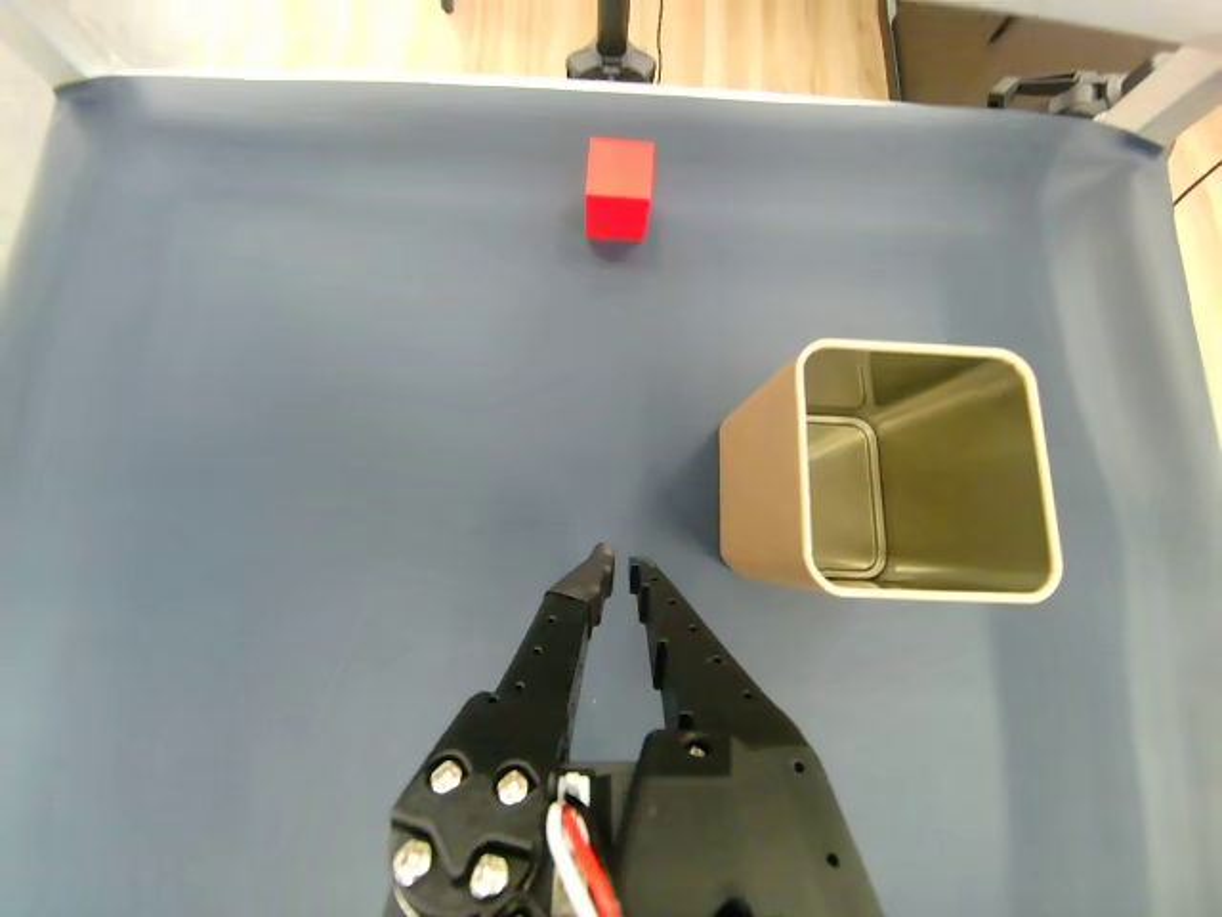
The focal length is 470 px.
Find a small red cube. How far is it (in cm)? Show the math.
Location: (617, 167)
Edge pixels: (587, 188), (652, 192)
Size in the image = √((652 - 587)² + (192 - 188)²) = 65 px
Physical size ≈ 2.8 cm
Depth = focal length · physical size / size in the image = 470 · 2.8 / 65 = 20.2 cm
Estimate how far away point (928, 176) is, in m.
0.241
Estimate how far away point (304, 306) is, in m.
0.229
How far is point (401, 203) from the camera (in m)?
0.236
